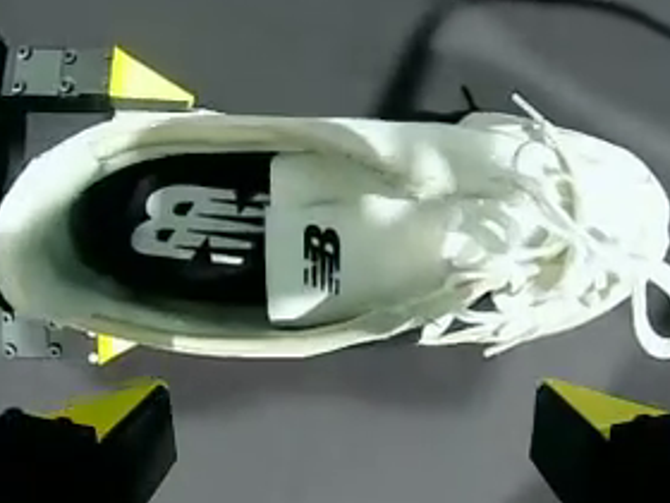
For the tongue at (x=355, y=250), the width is 6 cm.
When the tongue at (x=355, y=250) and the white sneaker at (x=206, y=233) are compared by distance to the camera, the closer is the tongue.
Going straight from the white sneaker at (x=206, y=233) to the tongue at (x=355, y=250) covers 7 cm.
